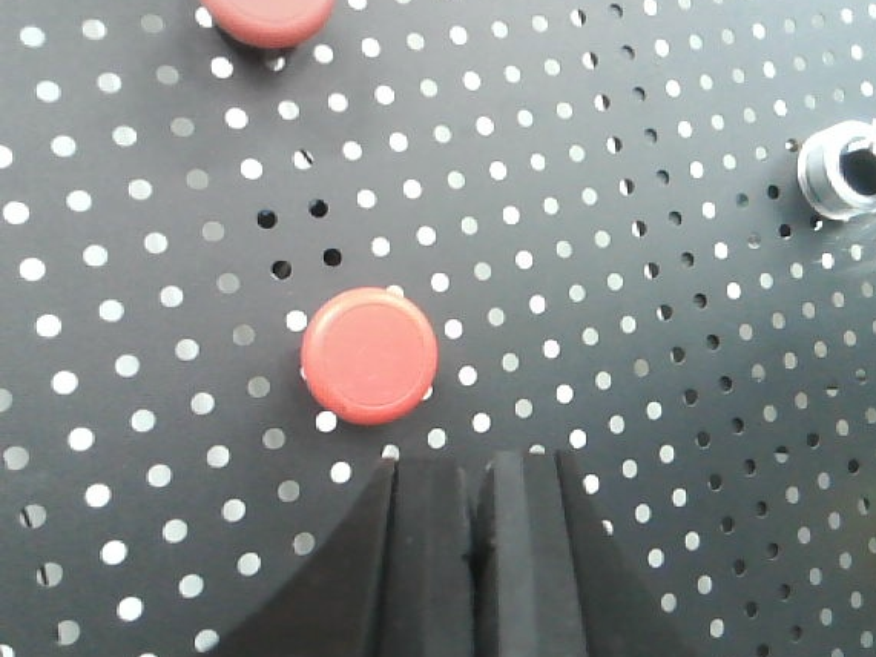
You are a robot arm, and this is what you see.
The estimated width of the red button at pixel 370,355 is 3.9cm.
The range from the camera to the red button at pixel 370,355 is 21.1cm.
